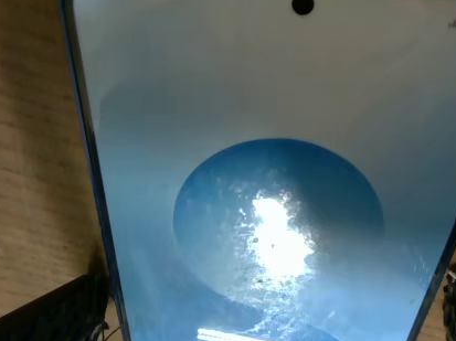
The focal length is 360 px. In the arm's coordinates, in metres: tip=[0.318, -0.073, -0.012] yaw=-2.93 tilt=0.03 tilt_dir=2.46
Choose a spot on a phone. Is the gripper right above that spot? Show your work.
Phone: pixel (297, 95)
Spot straight below the gripper: (276, 298)
Offset right in the picture ≈ 0.004 m
Offset up in the picture ≈ 0.056 m
Picture right, in the arm's axes = (cos(yaw), sin(yaw)) = (cos(-2.93), sin(-2.93)) = (-0.978, -0.210)
Picture up, in the arm's axes = (-sin(yaw), cos(yaw)) = (0.210, -0.978)
Move = offset right × picture right + offset up × picture up = 0.004 × (-0.978, -0.210) + 0.056 × (0.210, -0.978) = (0.008, -0.056) m
Target = tip + move = (0.318, -0.073) + (0.008, -0.056) = (0.326, -0.129) m
Length of the move = √(0.008² + (-0.056)²) = 0.057 m
Lined up (within 0.02 m)? 0.057 ≥ 0.02, so no
